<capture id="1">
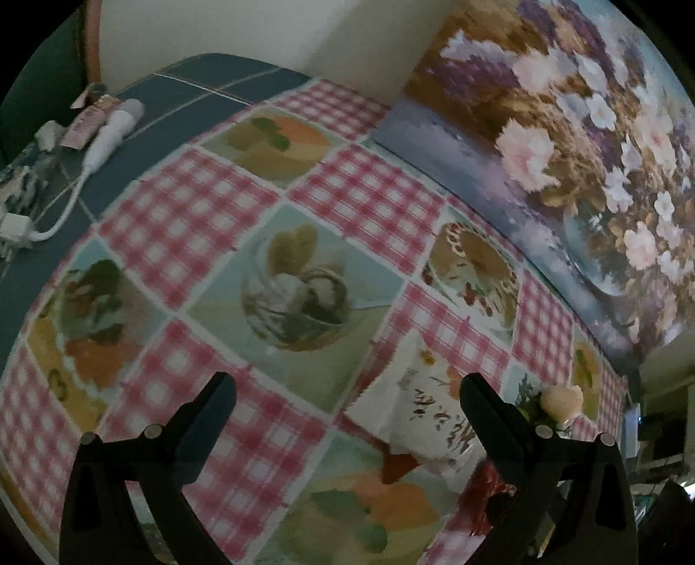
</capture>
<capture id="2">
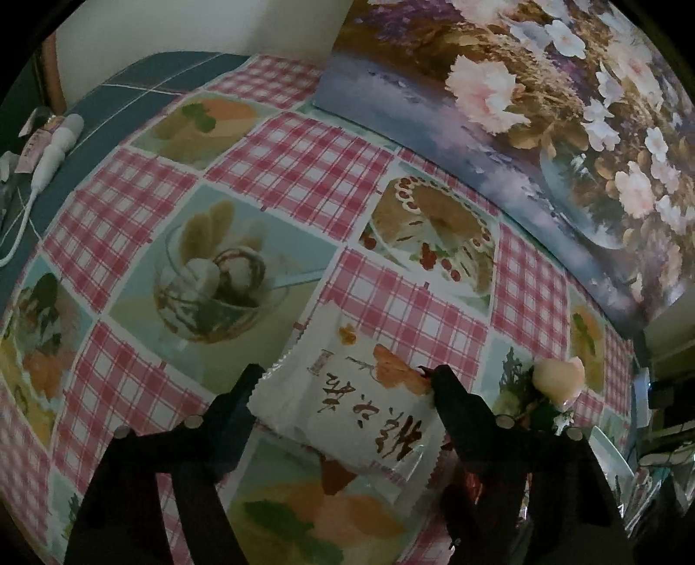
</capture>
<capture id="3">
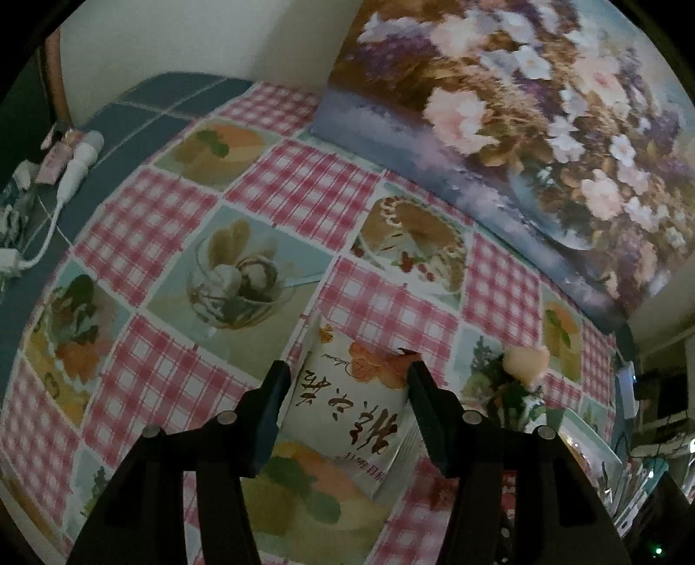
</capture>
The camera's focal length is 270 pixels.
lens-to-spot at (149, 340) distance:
0.157 m
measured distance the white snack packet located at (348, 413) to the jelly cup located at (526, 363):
0.188 m
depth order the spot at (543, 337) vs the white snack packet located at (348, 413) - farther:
The spot at (543, 337)
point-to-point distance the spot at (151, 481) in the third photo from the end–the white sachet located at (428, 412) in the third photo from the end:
0.128 m
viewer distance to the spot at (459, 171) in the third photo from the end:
0.253 m
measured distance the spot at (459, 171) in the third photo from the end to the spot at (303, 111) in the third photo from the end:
0.199 m
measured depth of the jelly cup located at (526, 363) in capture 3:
0.198 m
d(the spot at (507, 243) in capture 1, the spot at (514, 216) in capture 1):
0.035 m
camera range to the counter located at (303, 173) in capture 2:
0.189 m
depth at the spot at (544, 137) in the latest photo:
0.187 m
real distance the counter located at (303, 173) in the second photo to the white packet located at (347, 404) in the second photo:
0.168 m
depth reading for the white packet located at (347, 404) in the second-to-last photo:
0.099 m
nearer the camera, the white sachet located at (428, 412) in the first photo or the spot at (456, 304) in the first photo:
The white sachet located at (428, 412) in the first photo
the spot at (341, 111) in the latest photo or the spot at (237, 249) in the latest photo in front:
The spot at (237, 249) in the latest photo
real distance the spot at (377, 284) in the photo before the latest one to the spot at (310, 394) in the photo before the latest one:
0.092 m
